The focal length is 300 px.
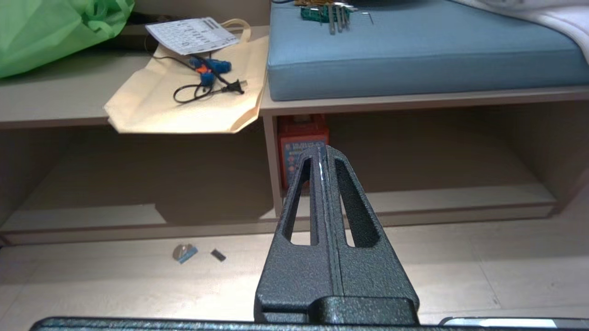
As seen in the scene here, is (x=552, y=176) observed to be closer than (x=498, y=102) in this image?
No

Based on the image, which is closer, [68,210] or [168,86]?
[168,86]

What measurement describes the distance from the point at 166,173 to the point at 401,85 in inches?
29.71

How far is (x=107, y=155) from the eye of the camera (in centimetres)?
103.6

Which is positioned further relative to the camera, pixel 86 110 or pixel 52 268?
pixel 52 268

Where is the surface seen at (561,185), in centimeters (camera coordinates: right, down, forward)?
(73.4, 5.0, 82.2)

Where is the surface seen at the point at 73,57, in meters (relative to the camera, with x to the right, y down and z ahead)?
(-0.603, -0.297, 0.796)

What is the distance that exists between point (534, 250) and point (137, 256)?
43.31 inches

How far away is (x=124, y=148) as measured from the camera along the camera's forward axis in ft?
3.48

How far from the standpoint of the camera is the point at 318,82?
583 millimetres

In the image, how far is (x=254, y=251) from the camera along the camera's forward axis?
839mm

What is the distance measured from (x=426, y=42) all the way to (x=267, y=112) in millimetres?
339

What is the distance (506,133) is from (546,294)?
0.53m

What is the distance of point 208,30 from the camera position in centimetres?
83.7

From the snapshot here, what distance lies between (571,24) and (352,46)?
430 millimetres

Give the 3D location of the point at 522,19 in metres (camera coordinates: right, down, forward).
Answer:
(0.481, -0.315, 0.632)

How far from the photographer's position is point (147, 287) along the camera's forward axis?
76.8cm

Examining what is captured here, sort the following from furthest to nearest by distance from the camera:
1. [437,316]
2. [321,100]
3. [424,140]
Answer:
[424,140] → [437,316] → [321,100]

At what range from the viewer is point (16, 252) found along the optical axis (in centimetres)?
84.8

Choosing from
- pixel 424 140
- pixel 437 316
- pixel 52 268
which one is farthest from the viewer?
pixel 424 140

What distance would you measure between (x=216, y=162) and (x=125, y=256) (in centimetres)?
37.9

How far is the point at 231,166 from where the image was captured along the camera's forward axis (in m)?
0.98

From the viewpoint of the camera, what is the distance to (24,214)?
0.86m
